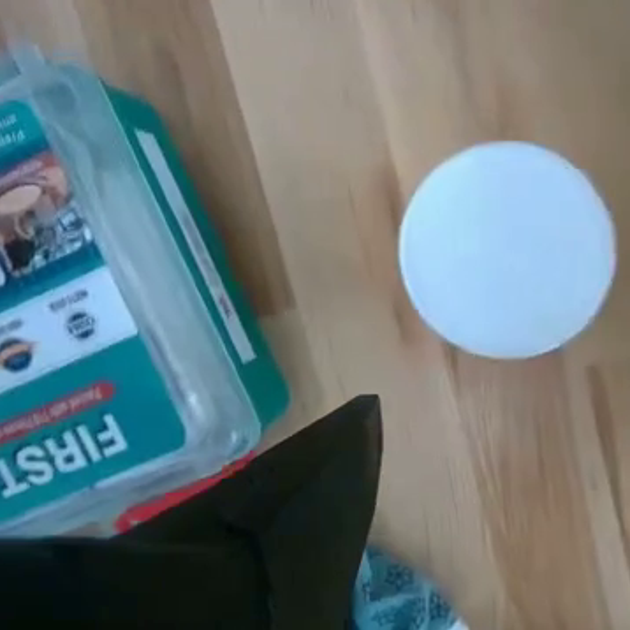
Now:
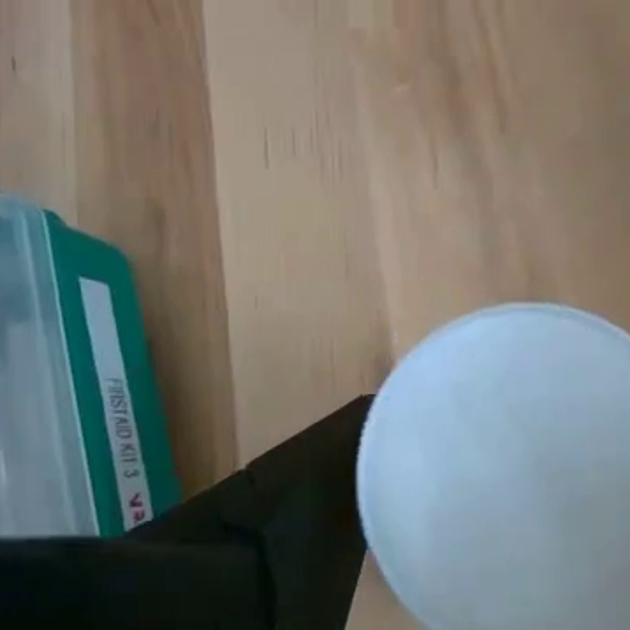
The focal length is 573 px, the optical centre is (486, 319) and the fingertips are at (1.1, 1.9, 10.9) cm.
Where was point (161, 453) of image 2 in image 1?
[224, 264]
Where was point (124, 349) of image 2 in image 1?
[178, 183]
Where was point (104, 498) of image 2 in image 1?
[205, 298]
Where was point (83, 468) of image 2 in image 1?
[188, 276]
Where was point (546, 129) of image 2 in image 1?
out of view
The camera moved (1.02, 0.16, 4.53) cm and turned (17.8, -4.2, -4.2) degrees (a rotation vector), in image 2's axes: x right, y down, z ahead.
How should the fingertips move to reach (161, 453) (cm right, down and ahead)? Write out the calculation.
Match in image 1: (224, 264)
Lens distortion: small
Without the rotation = (224, 264) rotated by (-17.8, 4.2, 4.2) degrees = (268, 425)
Disparity in x = 268 − 161 = 107 px
Pixels from centre = 268 − 486 = -218 px
Depth = (focal length × move right − pixels from centre × move ahead) / disparity = (573 × 1.02 − (-218) × 4.53) / 107 = (584.46 − (-987.54)) / 107 = 1572 / 107 = 14.7 cm
Right of the camera = (x − centre x) × depth / focal length = (161 − 486) × 14.7 / 573 = -8.3 cm
Down from the camera = (y − centre y) × depth / focal length = (453 − 319) × 14.7 / 573 = 3.4 cm
From the fingertips = (right, down, depth) − fingertips = (-8.3, 3.4, 14.7) − (1.1, 1.9, 10.9) = (-9.4, 1.5, 3.8) cm
Would closing now pinch that exact spot? no
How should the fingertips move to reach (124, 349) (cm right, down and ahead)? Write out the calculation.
Match in image 1: (178, 183)
Lens distortion: small
Without the rotation = (178, 183) rotated by (-17.8, 4.2, 4.2) degrees = (242, 346)
Disparity in x = 242 − 124 = 118 px
Pixels from centre = 242 − 486 = -244 px
Depth = (focal length × move right − pixels from centre × move ahead) / disparity = (573 × 1.02 − (-244) × 4.53) / 118 = (584.46 − (-1105.32)) / 118 = 1689.78 / 118 = 14.3 cm
Right of the camera ≈ -9.2 cm
Down from the camera ≈ 0.7 cm
From the fingertips = (right, down, depth) − fingertips = (-9.2, 0.7, 14.3) − (1.1, 1.9, 10.9) = (-10.3, -1.2, 3.4) cm
Would closing now pinch that exact spot? no
